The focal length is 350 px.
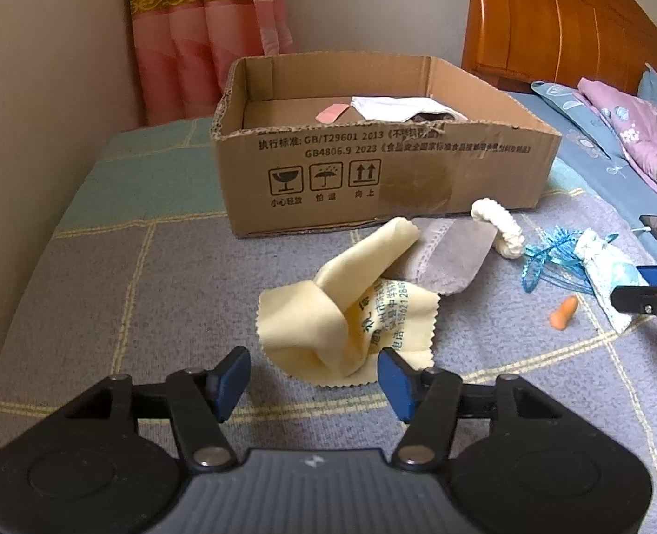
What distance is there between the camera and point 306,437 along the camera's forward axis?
5.51 inches

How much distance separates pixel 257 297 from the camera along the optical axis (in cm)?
19.4

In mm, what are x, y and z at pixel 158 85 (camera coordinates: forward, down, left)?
(528, -343, 315)

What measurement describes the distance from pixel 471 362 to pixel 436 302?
0.127 ft

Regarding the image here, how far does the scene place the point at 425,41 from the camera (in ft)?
3.10

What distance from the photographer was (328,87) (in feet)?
1.26

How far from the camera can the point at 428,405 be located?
0.08 meters

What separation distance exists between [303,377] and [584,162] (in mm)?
838

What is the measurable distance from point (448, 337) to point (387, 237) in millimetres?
63

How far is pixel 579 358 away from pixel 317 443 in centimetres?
16.2

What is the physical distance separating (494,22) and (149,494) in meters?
1.19

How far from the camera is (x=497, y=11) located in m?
0.74

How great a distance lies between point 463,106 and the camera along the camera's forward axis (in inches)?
13.37

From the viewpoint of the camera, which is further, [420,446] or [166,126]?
[166,126]

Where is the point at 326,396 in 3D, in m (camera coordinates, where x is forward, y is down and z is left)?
(0.154, 0.060, 0.001)

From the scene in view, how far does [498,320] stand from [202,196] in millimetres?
233

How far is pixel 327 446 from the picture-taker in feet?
0.45

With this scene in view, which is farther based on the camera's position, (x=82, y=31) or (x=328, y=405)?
(x=82, y=31)

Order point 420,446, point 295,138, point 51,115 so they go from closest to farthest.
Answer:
point 420,446 < point 295,138 < point 51,115

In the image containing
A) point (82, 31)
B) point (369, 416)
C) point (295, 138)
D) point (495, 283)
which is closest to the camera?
point (369, 416)

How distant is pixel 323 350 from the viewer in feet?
0.42

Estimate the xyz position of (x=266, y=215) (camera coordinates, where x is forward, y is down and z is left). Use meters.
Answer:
(0.215, -0.033, 0.039)

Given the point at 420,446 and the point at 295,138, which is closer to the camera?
the point at 420,446
